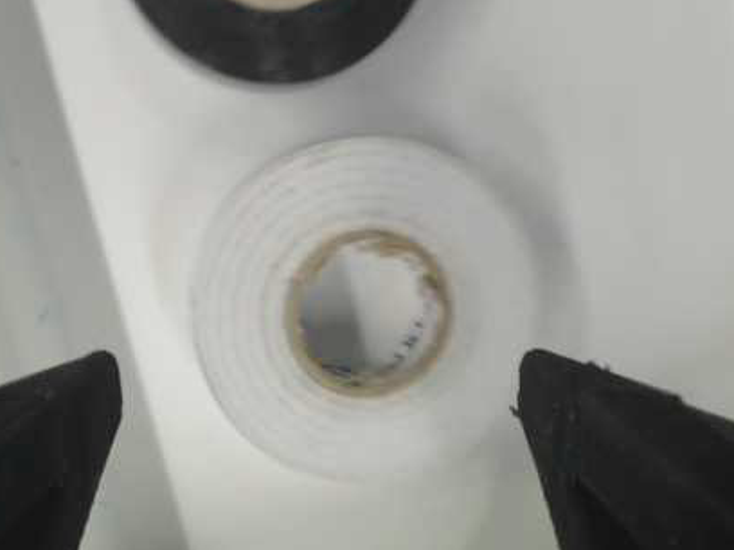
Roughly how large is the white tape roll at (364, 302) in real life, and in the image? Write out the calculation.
Real span ≈ 7.3 cm
Edge pixels: (194, 333), (534, 282)
Span in pixels = √((534 − 194)² + (333 − 282)²) = 344 px
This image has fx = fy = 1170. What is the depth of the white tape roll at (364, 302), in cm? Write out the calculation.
Depth = focal length × real span ÷ span in pixels = 1170 × 7.3 ÷ 344 = 24.8 cm
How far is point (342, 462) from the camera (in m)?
0.250
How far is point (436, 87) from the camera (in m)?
0.258
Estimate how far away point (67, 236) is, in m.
0.252
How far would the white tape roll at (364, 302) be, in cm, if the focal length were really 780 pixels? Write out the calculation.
Depth = focal length × real span ÷ span in pixels = 780 × 7.3 ÷ 344 = 16.6 cm
